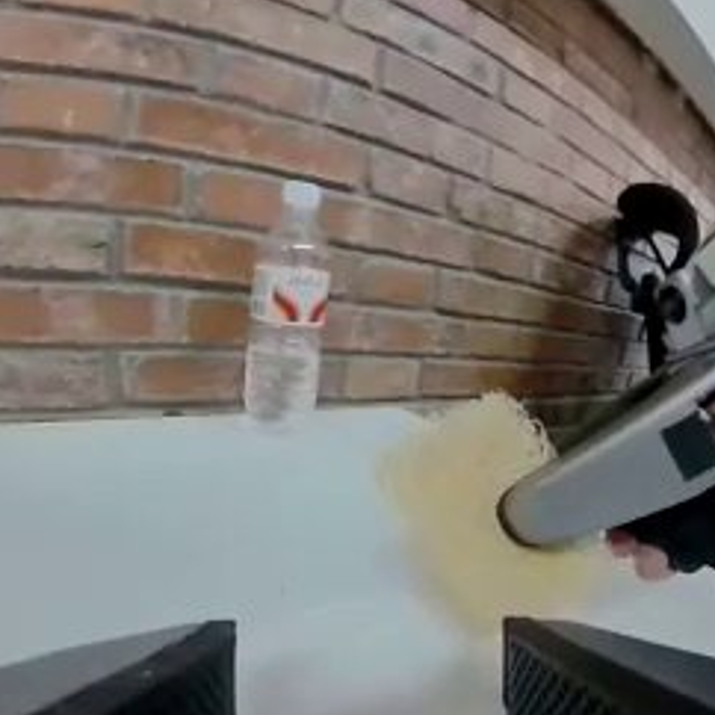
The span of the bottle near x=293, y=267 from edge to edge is 6.4 centimetres.
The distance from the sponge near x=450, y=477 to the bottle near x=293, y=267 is 26.5 centimetres.
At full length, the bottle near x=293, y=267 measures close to 21.3 centimetres.
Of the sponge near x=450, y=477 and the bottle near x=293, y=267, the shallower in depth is the sponge.
